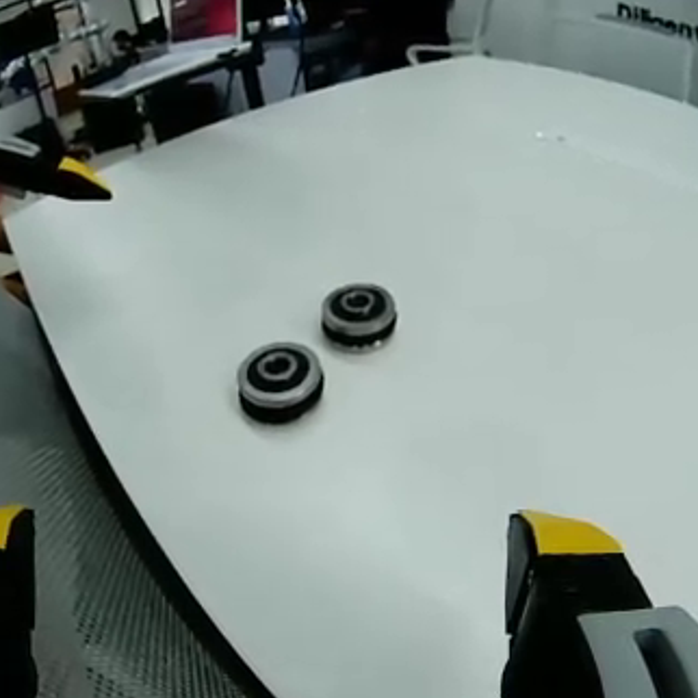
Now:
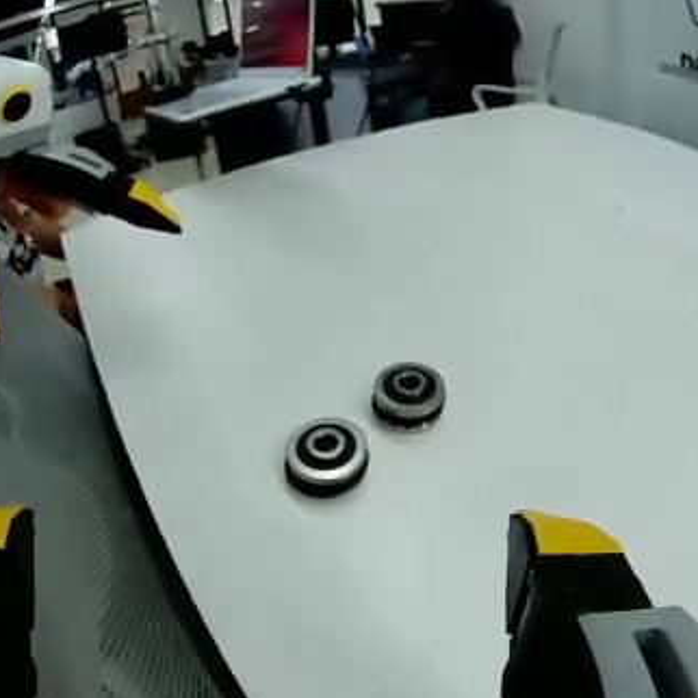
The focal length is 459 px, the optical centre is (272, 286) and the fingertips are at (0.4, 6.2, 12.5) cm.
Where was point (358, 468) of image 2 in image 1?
[312, 389]
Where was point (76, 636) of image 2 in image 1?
[53, 609]
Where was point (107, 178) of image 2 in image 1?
[37, 156]
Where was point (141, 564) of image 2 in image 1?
[108, 525]
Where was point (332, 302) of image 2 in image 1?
[273, 242]
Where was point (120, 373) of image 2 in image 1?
[66, 333]
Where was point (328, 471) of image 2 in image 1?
[281, 393]
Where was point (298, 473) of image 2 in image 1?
[251, 398]
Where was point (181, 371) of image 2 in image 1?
[124, 324]
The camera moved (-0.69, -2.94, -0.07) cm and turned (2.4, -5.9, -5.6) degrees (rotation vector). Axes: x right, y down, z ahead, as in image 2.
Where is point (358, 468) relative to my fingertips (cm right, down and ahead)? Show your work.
Same point in image 1: (312, 389)
Lens distortion: too large to triangulate
Depth ≈ 21.2 cm
Right of the camera ≈ 4.2 cm
Down from the camera ≈ 9.0 cm
Offset = (right, down, depth) - fingertips = (4.2, 9.0, 21.2) - (0.4, 6.2, 12.5) = (3.8, 2.8, 8.7) cm
Between the fingers? no
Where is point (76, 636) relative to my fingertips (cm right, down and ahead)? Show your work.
Same point in image 1: (53, 609)
Lens distortion: too large to triangulate
Depth ≈ 13.4 cm
Right of the camera ≈ -8.0 cm
Down from the camera ≈ 14.3 cm
Offset = (right, down, depth) - fingertips = (-8.0, 14.3, 13.4) - (0.4, 6.2, 12.5) = (-8.4, 8.1, 0.9) cm
Between the fingers? no
